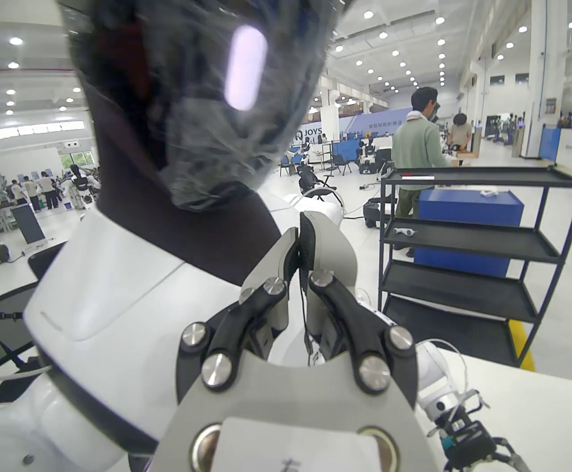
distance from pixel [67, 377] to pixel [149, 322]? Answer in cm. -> 6.2 cm
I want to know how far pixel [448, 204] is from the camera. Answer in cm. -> 156.1 cm
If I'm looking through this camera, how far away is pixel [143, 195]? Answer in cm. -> 14.9 cm
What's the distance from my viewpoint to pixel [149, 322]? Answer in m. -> 0.140 m
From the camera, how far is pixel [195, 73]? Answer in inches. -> 3.6 in
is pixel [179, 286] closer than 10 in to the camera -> yes
